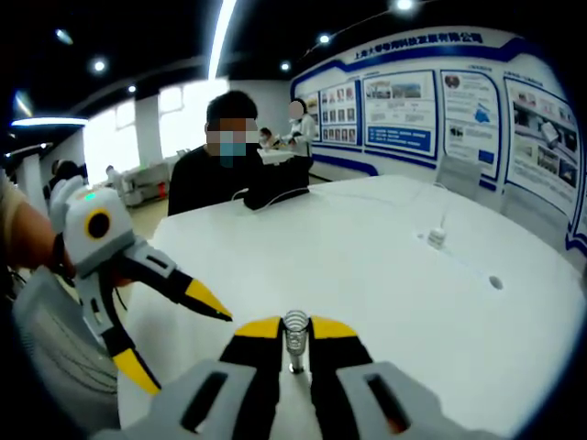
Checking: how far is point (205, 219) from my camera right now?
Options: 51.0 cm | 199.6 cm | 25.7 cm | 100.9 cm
51.0 cm
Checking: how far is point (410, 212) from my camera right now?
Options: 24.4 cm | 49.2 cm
49.2 cm
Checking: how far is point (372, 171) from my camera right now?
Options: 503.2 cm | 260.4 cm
260.4 cm
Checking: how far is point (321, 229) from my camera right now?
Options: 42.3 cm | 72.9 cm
42.3 cm
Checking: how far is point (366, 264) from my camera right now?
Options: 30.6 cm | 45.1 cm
30.6 cm
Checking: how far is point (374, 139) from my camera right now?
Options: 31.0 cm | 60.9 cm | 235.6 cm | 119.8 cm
235.6 cm
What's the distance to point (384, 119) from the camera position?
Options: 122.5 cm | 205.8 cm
205.8 cm
